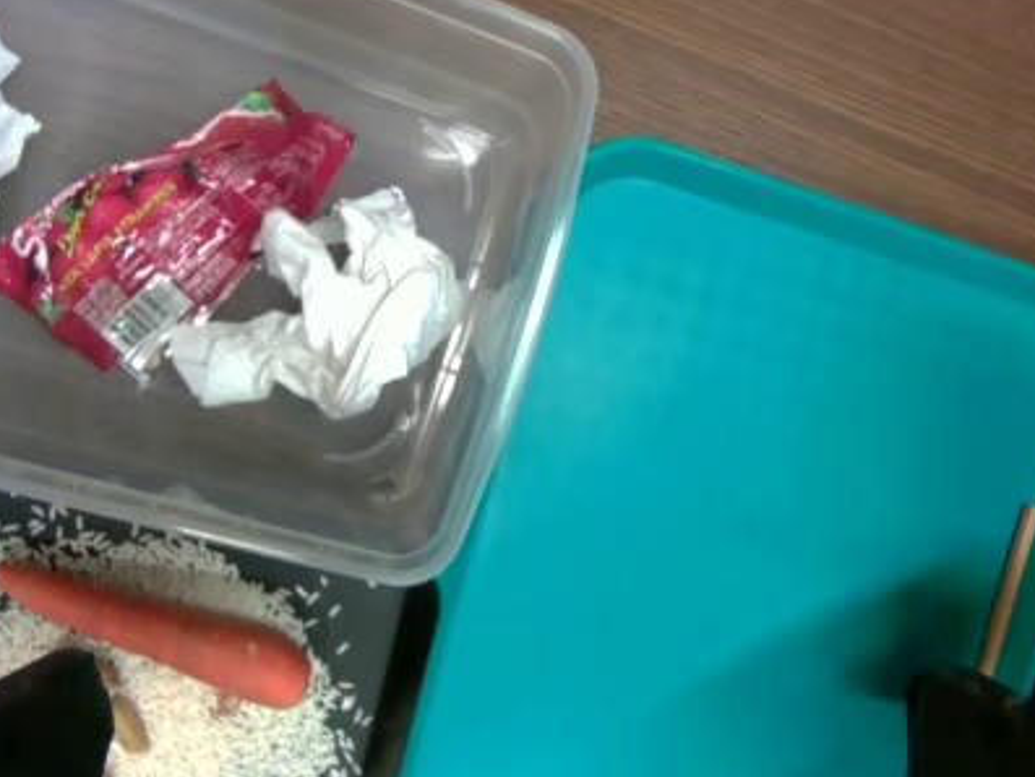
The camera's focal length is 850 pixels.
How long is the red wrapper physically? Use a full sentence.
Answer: The object referred to as the red wrapper is roughly 12.2 cm long.
